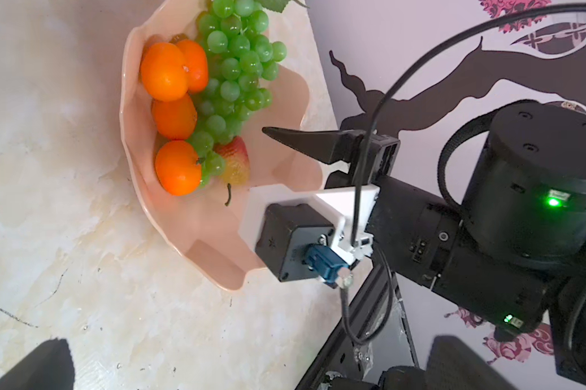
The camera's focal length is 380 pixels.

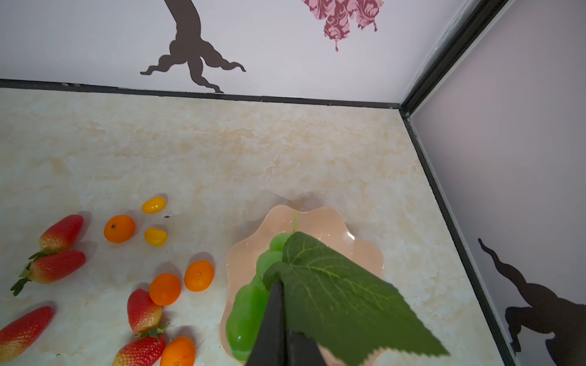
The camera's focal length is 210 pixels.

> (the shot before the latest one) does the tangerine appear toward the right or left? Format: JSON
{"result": "left"}
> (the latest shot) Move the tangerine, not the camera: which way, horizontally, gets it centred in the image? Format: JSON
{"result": "right"}
